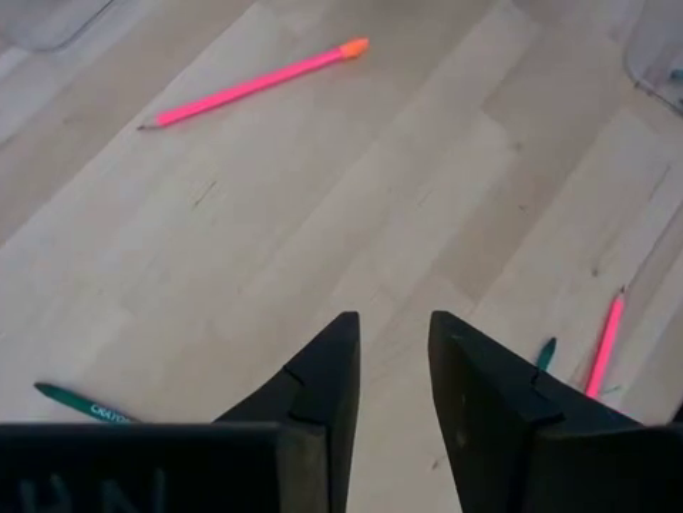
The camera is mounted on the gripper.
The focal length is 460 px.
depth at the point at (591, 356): 36.3 cm
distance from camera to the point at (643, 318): 37.5 cm
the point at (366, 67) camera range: 37.0 cm
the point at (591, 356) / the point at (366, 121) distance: 26.0 cm
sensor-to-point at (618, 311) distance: 36.8 cm
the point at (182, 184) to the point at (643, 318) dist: 38.3 cm
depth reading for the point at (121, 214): 32.6 cm
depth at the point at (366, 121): 36.3 cm
